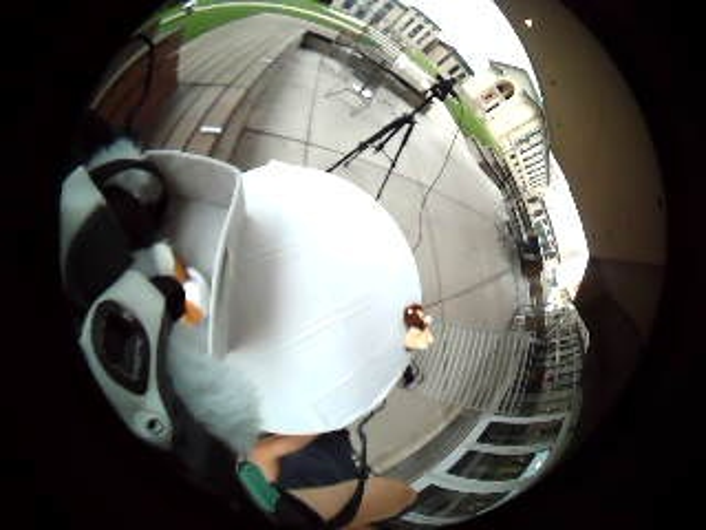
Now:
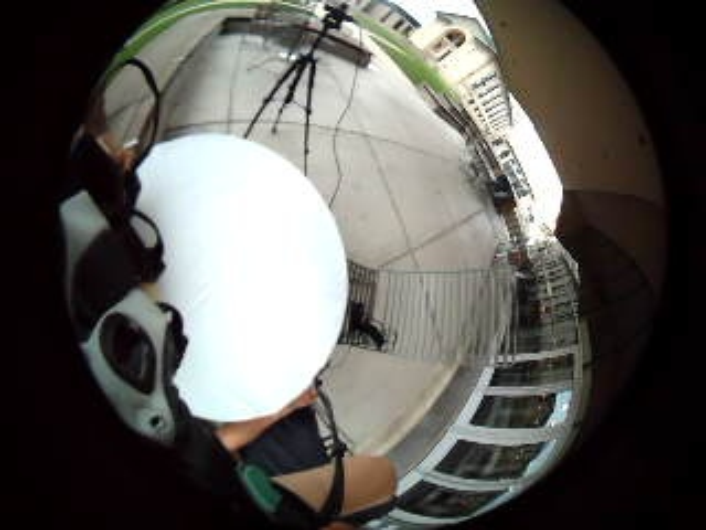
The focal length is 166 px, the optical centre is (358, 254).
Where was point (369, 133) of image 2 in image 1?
[418, 180]
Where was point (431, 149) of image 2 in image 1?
[472, 204]
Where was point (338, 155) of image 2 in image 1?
[395, 199]
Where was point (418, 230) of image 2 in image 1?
[450, 282]
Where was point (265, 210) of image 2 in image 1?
[376, 260]
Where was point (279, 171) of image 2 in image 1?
[385, 227]
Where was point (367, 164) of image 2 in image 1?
[417, 212]
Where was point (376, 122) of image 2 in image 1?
[429, 172]
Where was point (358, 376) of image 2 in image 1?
hidden
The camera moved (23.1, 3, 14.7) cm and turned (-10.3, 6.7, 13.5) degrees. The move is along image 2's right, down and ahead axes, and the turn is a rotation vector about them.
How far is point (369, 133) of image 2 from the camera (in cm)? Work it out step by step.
In image 1: (418, 180)
Lens distortion: too large to triangulate
Depth by eye ≈ 196.8 cm
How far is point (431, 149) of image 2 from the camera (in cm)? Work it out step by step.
In image 1: (472, 204)
Lens distortion: too large to triangulate
Depth by eye ≈ 283.4 cm
